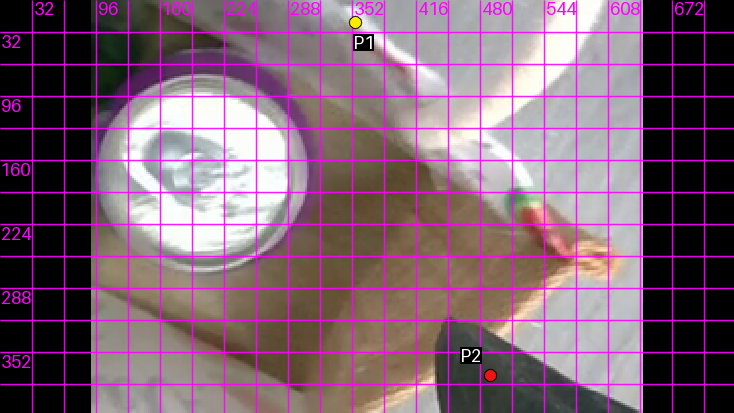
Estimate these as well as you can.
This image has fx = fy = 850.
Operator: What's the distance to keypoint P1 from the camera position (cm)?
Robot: approx. 19.2cm
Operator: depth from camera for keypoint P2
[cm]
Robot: approx. 12.4cm
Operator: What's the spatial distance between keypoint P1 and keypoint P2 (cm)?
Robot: approx. 9.7cm
